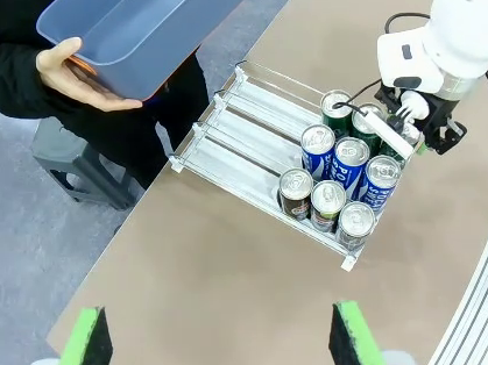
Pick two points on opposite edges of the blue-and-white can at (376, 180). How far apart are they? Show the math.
True size ≈ 4.9 cm
Endpoints: (363, 173), (393, 190)
Apparent size = √((393 − 363)² + (190 − 173)²) = 34 px
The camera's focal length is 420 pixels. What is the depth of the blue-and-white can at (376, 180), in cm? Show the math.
Distance from the camera = focal length × true size ÷ apparent size = 420 × 4.9 ÷ 34 = 60.5 cm
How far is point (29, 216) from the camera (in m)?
1.84
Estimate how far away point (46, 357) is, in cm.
157.9
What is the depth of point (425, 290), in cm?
62.9
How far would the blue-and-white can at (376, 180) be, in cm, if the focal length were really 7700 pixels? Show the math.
Distance from the camera = focal length × true size ÷ apparent size = 7700 × 4.9 ÷ 34 = 1109.7 cm
